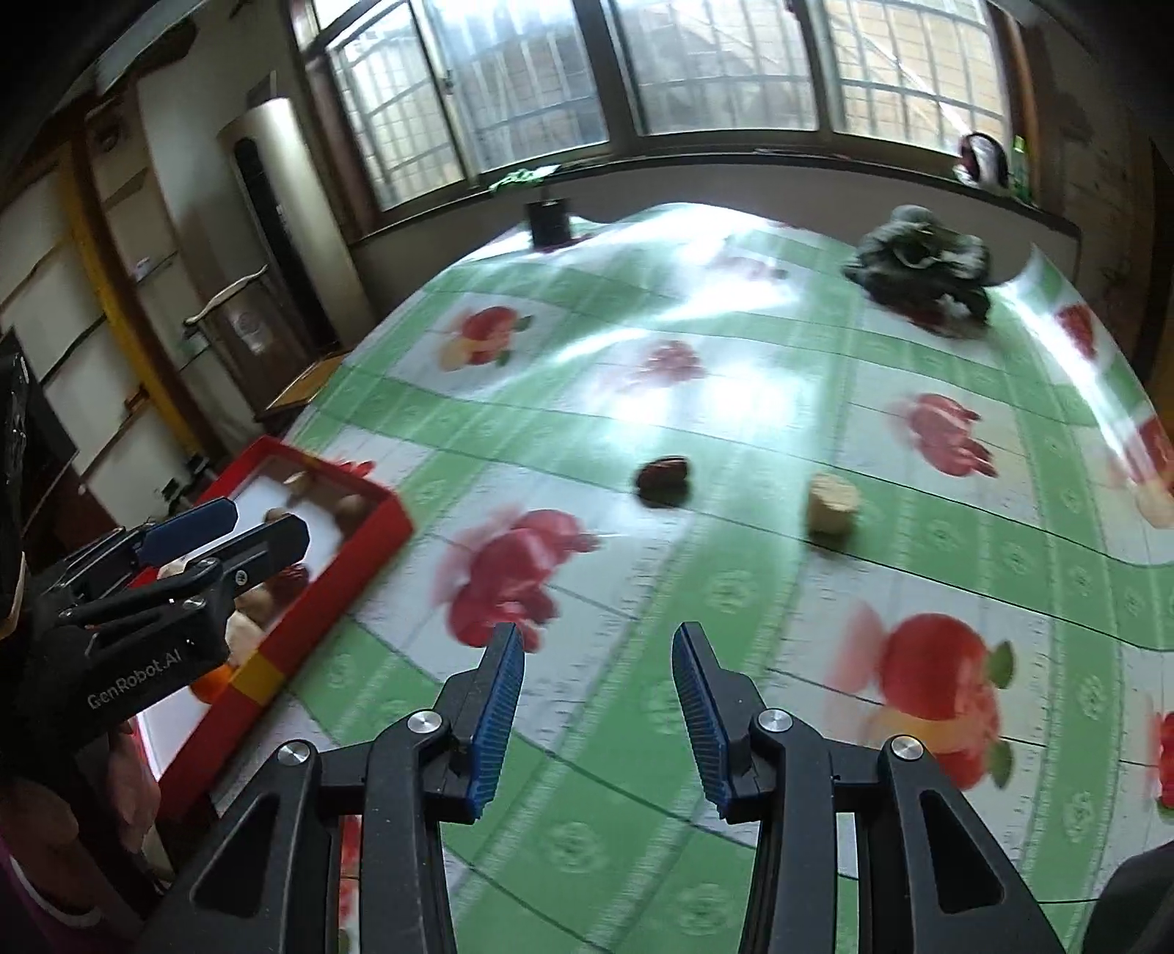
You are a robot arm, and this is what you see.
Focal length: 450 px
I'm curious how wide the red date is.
1.1 in
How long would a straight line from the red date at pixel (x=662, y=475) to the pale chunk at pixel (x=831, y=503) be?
3.5 in
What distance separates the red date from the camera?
9.4 in
